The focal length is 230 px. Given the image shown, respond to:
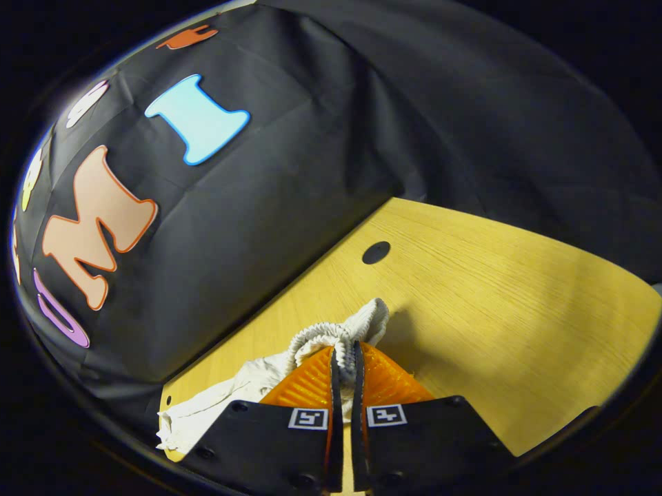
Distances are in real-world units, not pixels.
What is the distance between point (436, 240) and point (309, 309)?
0.25 metres

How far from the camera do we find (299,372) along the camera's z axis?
0.10 metres

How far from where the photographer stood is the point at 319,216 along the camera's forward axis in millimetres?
451

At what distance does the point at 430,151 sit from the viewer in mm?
453

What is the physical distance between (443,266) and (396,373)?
21.0 cm

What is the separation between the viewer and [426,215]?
370 mm

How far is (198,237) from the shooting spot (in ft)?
1.27

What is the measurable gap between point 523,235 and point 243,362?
0.52 metres

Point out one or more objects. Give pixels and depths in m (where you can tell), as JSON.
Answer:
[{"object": "gathered waist", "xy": [332, 333]}, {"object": "wooden table", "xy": [508, 289], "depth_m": 0.170}]

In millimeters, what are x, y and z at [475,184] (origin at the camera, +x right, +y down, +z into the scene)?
(362, -186, 450)

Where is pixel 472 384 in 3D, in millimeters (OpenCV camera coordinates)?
(119, 133, 124)

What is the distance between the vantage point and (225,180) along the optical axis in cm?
37.4

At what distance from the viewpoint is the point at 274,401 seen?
7.0 cm

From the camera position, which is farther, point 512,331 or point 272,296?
point 272,296

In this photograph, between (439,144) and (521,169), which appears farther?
(439,144)

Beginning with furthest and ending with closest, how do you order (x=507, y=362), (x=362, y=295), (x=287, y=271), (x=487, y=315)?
(x=287, y=271), (x=362, y=295), (x=487, y=315), (x=507, y=362)

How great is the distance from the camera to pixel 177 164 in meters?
0.34

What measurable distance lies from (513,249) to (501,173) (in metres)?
0.32
